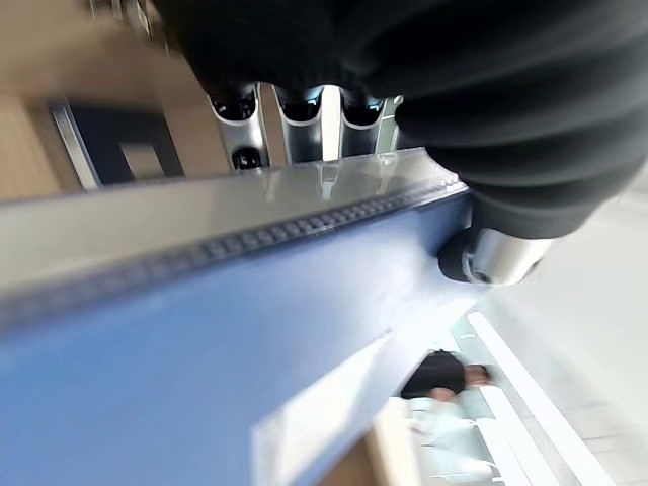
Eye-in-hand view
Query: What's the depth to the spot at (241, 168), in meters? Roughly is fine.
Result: 0.13 m
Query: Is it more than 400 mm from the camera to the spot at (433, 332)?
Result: no
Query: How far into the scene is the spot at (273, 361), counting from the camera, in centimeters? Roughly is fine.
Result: 8 cm
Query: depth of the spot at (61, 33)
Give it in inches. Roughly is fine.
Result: 10 in
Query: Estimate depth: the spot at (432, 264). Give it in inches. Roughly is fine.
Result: 4 in
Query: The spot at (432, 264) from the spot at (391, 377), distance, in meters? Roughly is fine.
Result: 0.07 m
